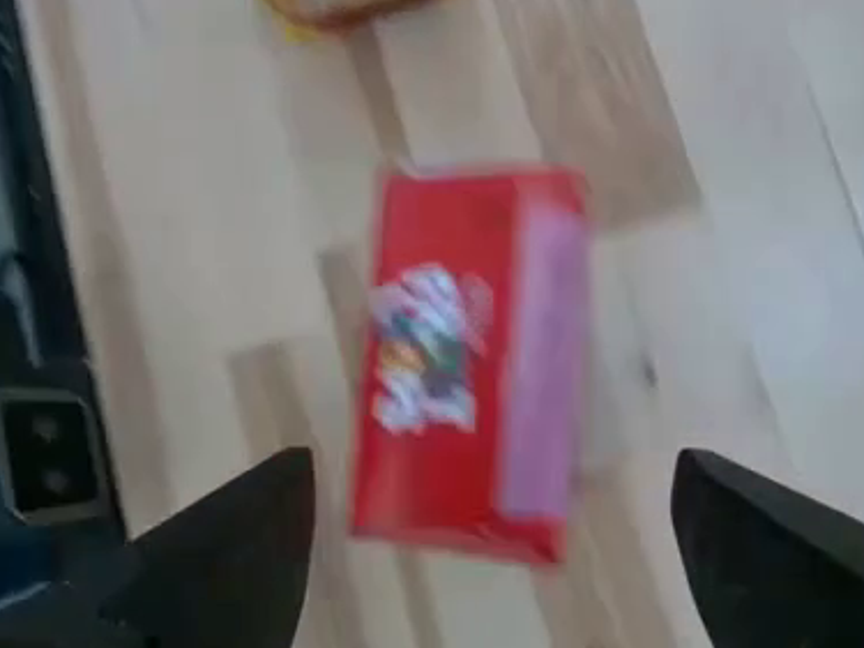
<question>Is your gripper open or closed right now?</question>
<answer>My gripper is open, with a wide gap between its two dark fingers.</answer>
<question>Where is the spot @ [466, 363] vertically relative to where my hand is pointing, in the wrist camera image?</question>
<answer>0.8 cm up</answer>
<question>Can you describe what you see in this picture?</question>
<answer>A red rectangular item with a pinkish-purple strip and a multicolored design lies on a light wooden surface, with my two dark gripper fingers at the bottom, a dark object along the left edge and part of a yellowish item at the top.</answer>
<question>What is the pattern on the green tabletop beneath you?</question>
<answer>The surface isn't green; it's light wood with a pattern of paler and browner strips.</answer>
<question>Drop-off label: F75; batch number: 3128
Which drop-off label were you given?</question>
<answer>The drop-off label is F75.</answer>
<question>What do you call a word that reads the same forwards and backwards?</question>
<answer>It's called a palindrome.</answer>
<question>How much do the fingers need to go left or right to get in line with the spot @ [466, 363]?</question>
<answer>0.3 cm left</answer>
